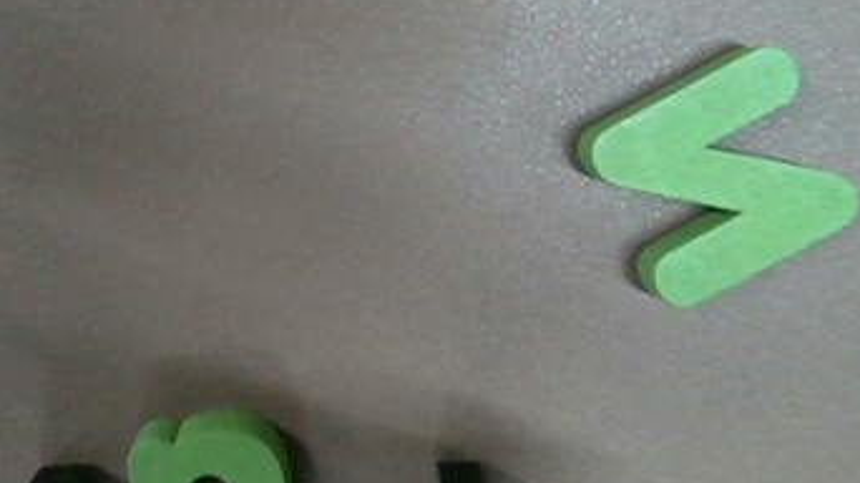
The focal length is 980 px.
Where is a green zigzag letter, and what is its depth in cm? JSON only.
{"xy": [722, 174], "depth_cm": 13.9}
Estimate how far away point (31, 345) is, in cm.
14.8
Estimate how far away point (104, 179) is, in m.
0.14
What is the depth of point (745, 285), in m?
0.15
